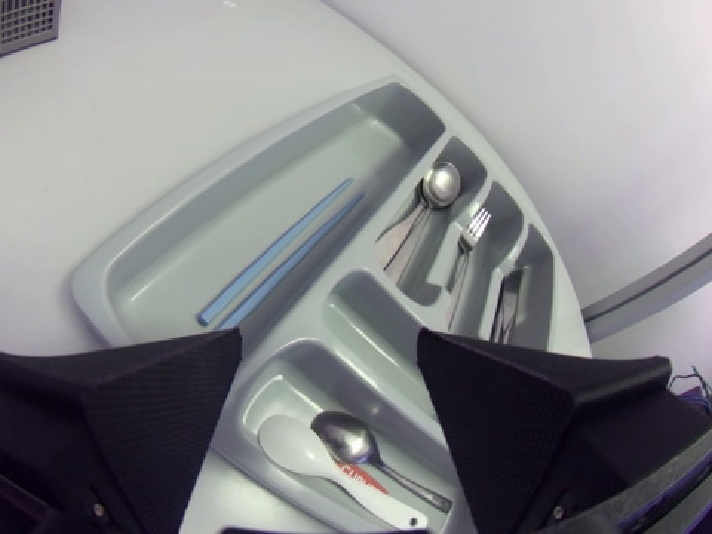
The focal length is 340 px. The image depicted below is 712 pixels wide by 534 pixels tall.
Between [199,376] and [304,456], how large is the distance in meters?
0.109

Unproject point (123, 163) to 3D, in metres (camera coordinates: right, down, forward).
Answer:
(-0.149, -0.065, 0.172)

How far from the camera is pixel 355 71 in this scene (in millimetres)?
404

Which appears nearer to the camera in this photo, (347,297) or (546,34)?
(347,297)

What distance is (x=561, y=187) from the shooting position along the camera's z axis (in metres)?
0.606

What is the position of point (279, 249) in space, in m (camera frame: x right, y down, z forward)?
(-0.048, -0.011, 0.209)

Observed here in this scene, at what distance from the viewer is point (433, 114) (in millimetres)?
328

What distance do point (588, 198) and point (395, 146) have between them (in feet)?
1.681

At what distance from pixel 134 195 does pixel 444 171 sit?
0.289 metres

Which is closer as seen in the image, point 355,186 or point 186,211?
point 186,211

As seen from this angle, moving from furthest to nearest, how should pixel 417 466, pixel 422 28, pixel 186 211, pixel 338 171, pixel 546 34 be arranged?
pixel 422 28 → pixel 546 34 → pixel 338 171 → pixel 417 466 → pixel 186 211

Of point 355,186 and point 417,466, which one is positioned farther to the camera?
point 355,186

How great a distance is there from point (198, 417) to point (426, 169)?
240mm

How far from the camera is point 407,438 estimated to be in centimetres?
17.5

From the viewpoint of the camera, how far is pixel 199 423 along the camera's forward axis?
3.07 inches

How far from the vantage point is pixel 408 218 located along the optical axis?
0.966 ft

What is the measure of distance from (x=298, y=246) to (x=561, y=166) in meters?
0.611

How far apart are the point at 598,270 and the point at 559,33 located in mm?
551

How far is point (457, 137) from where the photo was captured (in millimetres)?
330

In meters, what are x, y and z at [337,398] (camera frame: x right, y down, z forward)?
(-0.009, 0.073, 0.176)

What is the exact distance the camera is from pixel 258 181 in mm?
212

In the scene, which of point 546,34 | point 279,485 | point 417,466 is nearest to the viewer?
point 279,485

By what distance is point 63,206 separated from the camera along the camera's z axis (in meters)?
0.138
